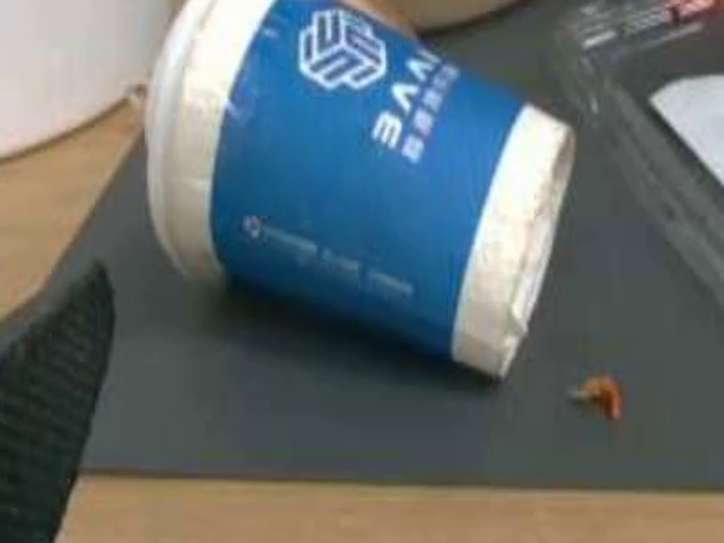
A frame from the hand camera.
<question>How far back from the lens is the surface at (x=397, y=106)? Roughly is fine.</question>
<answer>26 cm</answer>
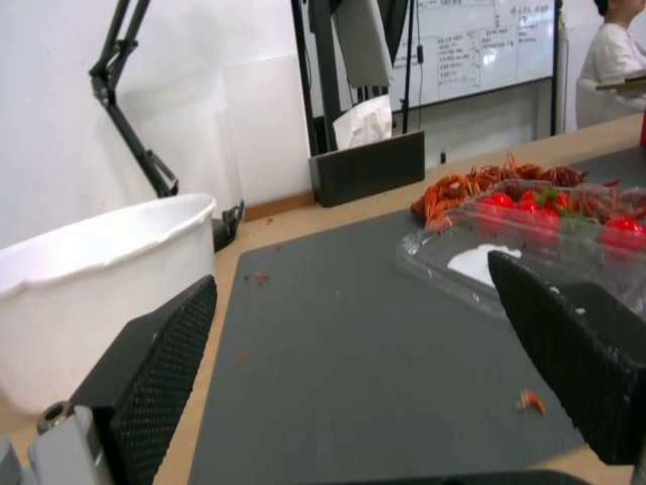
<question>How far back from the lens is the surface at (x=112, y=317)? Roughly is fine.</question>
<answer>25 cm</answer>
